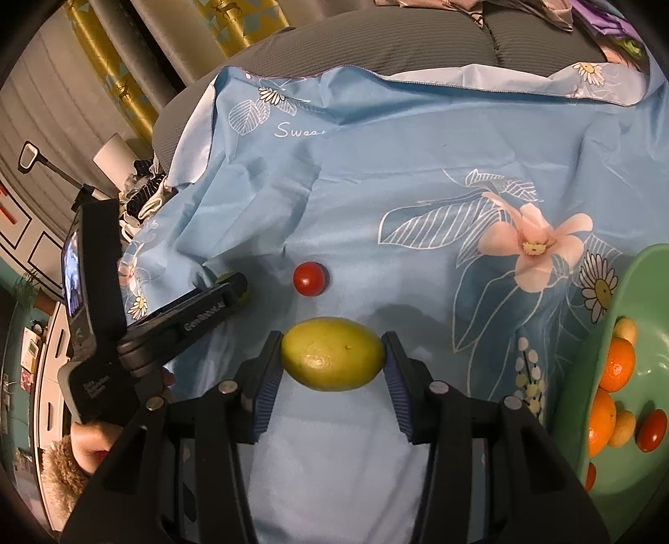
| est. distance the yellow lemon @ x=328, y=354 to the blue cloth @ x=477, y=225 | 5.6 inches |
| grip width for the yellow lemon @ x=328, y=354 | 1.7 inches |
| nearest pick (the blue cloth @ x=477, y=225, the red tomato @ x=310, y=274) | the blue cloth |
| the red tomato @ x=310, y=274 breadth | 1.1 inches |
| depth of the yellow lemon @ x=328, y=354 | 3.7 inches |
